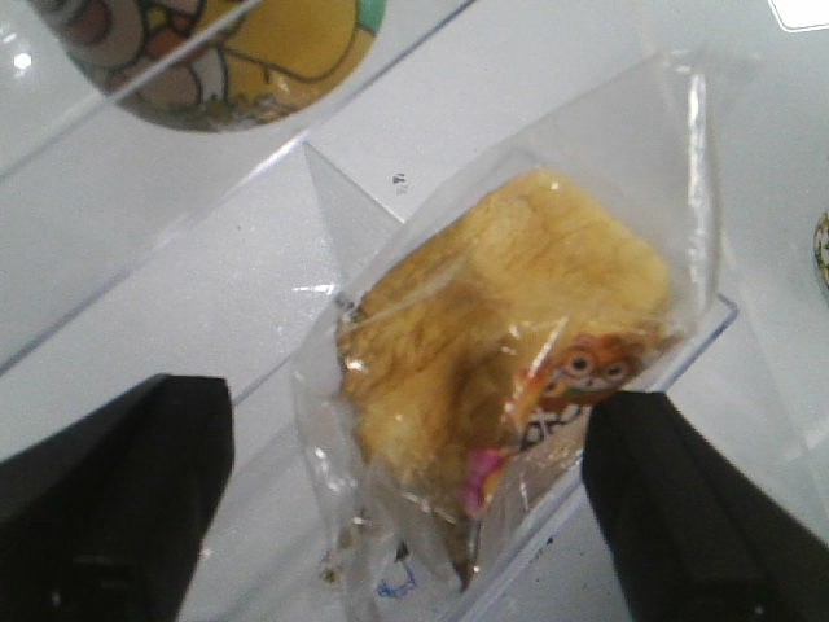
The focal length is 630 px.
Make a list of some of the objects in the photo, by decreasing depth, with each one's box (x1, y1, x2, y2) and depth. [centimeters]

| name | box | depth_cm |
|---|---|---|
| clear plastic box | [0, 0, 470, 374] | 36.7 |
| clear plastic snack bag | [294, 57, 719, 621] | 11.6 |
| colorful cartoon container | [31, 0, 385, 131] | 10.9 |

